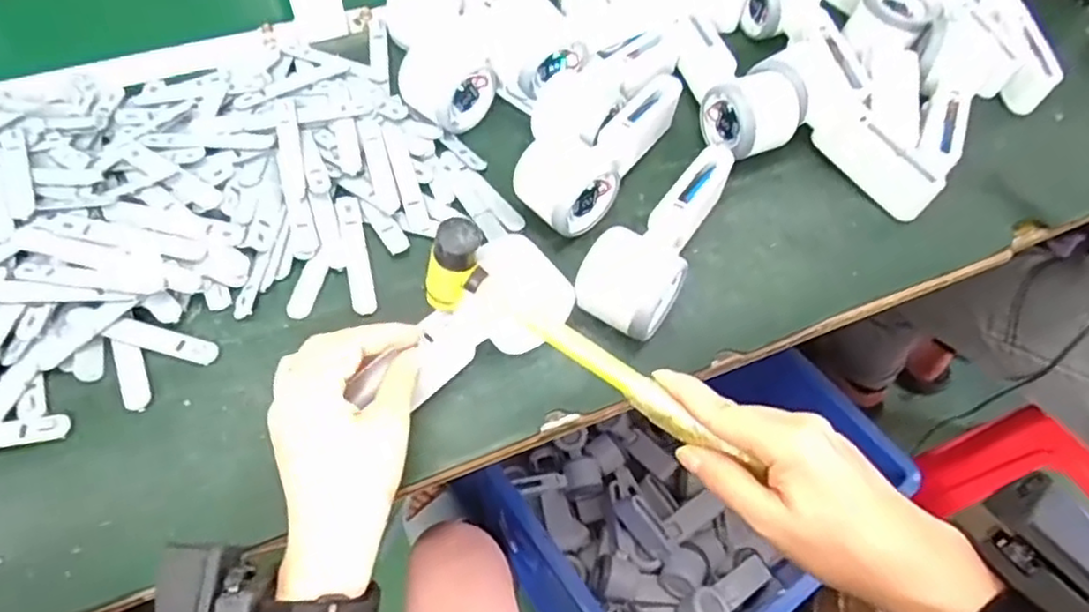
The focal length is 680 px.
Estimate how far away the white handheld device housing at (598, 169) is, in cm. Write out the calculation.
Opposite edges: (672, 74), (550, 226)
True span ≈ 14.5 cm
Span in the image = √((672 - 550)² + (226 - 74)²) = 195 px
Distance = focal length × true span / span in the image = 680 × 14.5 / 195 = 50.6 cm
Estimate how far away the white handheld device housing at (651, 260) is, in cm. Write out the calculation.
Opposite edges: (717, 145), (623, 334)
True span ≈ 14.5 cm
Span in the image = √((717 - 623)² + (334 - 145)²) = 211 px
Distance = focal length × true span / span in the image = 680 × 14.5 / 211 = 46.7 cm
